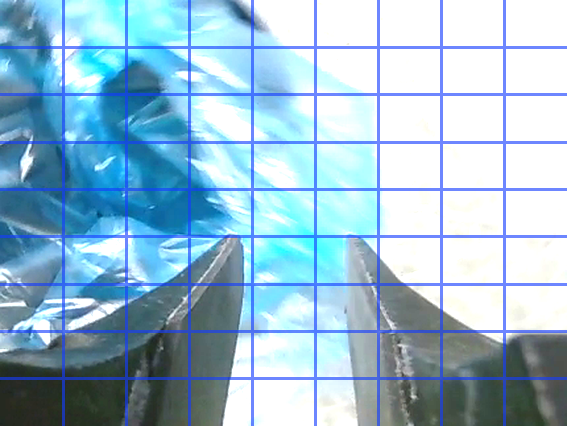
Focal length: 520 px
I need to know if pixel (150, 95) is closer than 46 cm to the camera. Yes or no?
Yes.
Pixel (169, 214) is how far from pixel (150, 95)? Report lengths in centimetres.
The distance of pixel (150, 95) from pixel (169, 214) is about 4.9 cm.
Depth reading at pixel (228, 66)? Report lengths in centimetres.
The camera is separated from pixel (228, 66) by 19.4 cm.
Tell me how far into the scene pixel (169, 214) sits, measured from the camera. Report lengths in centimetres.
Pixel (169, 214) is at a depth of 20.9 cm.
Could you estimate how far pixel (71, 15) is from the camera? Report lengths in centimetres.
Measured from the camera, pixel (71, 15) is 21.7 cm away.
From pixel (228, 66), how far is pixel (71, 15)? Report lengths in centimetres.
Pixel (71, 15) lies at a distance from pixel (228, 66) of about 7.7 cm.
